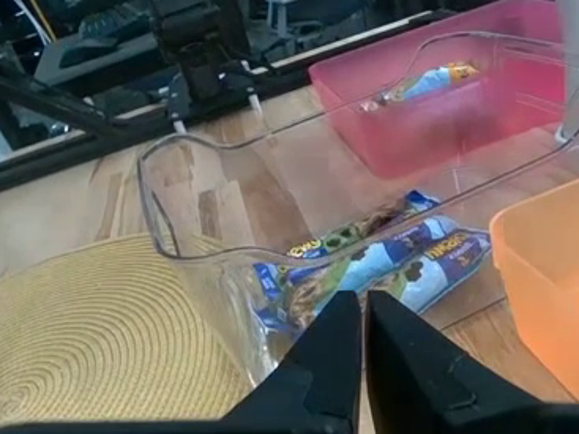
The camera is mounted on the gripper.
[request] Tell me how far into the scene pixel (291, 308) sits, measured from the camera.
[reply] 296 mm from the camera.
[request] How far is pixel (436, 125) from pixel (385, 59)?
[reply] It's about 169 mm.
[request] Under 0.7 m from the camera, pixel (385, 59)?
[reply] yes
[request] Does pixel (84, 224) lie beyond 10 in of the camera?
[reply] yes
